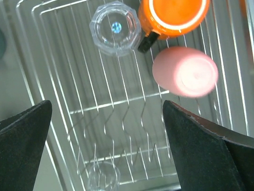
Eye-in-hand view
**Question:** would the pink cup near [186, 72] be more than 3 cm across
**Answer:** Yes.

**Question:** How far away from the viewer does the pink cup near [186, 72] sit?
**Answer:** 22.1 cm.

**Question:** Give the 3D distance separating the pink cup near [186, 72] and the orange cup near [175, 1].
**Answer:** 9.0 cm.

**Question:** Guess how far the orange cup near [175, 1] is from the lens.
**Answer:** 23.2 cm.

